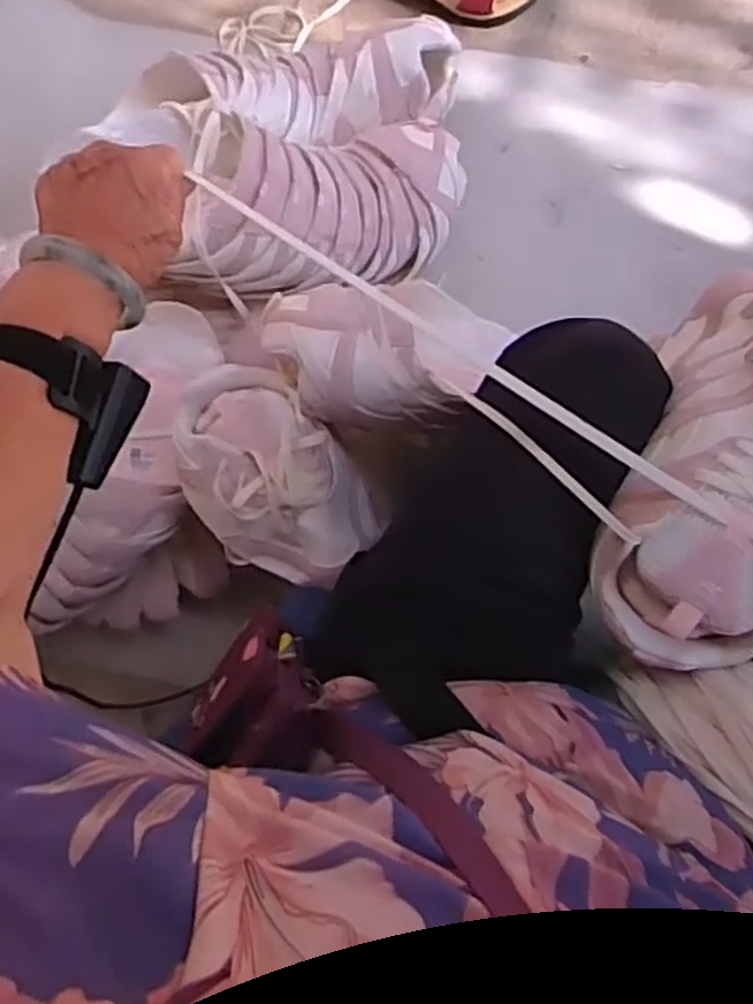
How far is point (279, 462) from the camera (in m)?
0.664
